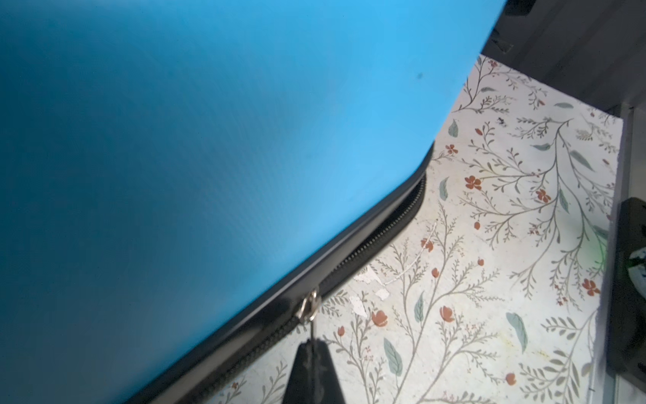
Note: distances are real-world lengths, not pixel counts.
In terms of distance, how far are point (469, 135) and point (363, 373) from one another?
28.3 centimetres

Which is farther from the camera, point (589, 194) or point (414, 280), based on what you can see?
point (589, 194)

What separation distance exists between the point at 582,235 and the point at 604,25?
317 millimetres

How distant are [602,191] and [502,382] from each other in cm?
25.6

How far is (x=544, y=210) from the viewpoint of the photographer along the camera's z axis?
0.922ft

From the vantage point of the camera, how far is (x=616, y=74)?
40.9 centimetres

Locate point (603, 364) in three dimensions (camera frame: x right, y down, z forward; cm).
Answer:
(22.1, 12.1, 20.9)

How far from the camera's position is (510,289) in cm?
23.1

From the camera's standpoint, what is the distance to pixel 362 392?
0.175 metres

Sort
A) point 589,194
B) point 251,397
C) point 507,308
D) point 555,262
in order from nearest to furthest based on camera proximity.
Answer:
point 251,397
point 507,308
point 555,262
point 589,194

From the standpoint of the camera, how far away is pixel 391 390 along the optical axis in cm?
17.9

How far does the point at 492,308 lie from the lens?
0.719ft

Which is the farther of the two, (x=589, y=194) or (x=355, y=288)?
(x=589, y=194)

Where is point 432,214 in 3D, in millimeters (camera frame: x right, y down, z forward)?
(107, 12, 259)

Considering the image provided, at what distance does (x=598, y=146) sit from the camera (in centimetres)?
34.8

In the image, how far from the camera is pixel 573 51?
42.1cm

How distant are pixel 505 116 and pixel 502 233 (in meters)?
0.177
